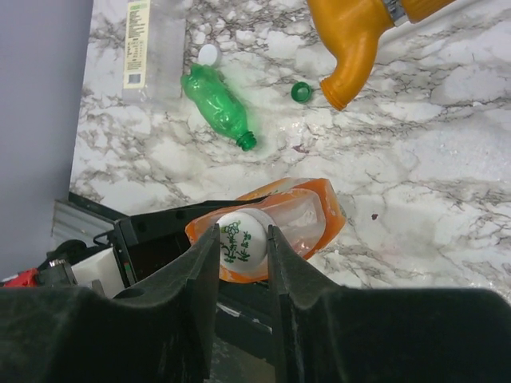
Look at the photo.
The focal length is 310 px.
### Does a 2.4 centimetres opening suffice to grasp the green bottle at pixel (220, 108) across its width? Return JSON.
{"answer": false}

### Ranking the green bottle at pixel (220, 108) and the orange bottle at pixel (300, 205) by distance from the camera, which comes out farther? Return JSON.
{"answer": "green bottle"}

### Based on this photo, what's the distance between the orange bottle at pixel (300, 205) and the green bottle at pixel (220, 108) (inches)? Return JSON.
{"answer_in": 12.7}

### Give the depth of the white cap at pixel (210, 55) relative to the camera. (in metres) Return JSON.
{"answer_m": 0.529}

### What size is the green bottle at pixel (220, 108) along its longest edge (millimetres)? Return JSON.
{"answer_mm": 157}

